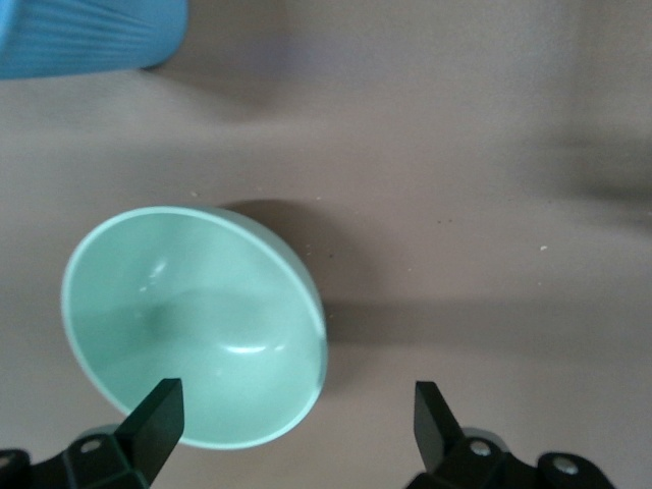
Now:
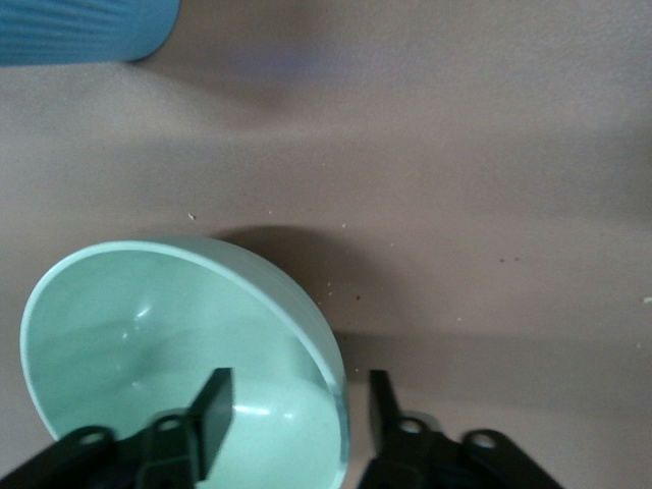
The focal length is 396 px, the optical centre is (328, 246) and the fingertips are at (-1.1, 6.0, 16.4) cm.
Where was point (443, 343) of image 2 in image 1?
[397, 290]
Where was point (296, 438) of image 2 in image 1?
[284, 372]
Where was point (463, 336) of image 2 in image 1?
[412, 284]
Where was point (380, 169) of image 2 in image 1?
[346, 153]
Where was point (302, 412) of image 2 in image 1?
[289, 348]
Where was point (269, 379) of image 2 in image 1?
[262, 325]
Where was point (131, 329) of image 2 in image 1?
[150, 283]
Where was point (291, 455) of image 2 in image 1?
[281, 382]
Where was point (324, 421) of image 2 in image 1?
[306, 354]
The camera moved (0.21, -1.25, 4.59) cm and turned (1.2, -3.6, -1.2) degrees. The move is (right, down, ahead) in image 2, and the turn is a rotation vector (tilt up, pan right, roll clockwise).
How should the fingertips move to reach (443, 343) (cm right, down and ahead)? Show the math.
Match in image 1: (397, 290)
Lens distortion: small
Corrected for the turn = (397, 290) rotated by (-1.2, 3.6, 1.2) degrees = (422, 301)
Parallax in y = 301 − 343 = -42 px
Pixels from centre = 301 − 246 = 55 px
Depth = (focal length × move down − pixels from centre × move ahead) ÷ parallax = (396 × (-1.25) − 55 × 4.59) ÷ (-42) = (-495 − 252.45) ÷ (-42) = -747.45 ÷ (-42) = 17.8 cm
Right of the camera = (x − centre x) × depth ÷ focal length = (443 − 328) × 17.8 ÷ 396 = 5.2 cm
Down from the camera = (y − centre y) × depth ÷ focal length = (343 − 246) × 17.8 ÷ 396 = 4.4 cm
From the fingertips = (right, down, depth) − fingertips = (5.2, 4.4, 17.8) − (-1.1, 6.0, 16.4) = (6.3, -1.6, 1.4) cm
Is that point where the fingertips would close? no
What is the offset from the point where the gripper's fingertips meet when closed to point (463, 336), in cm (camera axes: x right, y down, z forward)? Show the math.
Match in image 1: (412, 284)
Lens distortion: small
Corrected for the turn = (412, 284) rotated by (-1.2, 3.6, 1.2) degrees = (438, 295)
Parallax in y = 295 − 336 = -41 px
Pixels from centre = 295 − 246 = 49 px
Depth = (focal length × move down − pixels from centre × move ahead) ÷ parallax = (396 × (-1.25) − 49 × 4.59) ÷ (-41) = (-495 − 224.91) ÷ (-41) = -719.91 ÷ (-41) = 17.6 cm
Right of the camera = (x − centre x) × depth ÷ focal length = (463 − 328) × 17.6 ÷ 396 = 6.0 cm
Down from the camera = (y − centre y) × depth ÷ focal length = (336 − 246) × 17.6 ÷ 396 = 4.0 cm
From the fingertips = (right, down, depth) − fingertips = (6.0, 4.0, 17.6) − (-1.1, 6.0, 16.4) = (7.1, -2.0, 1.2) cm
Is that point where the fingertips would close? no
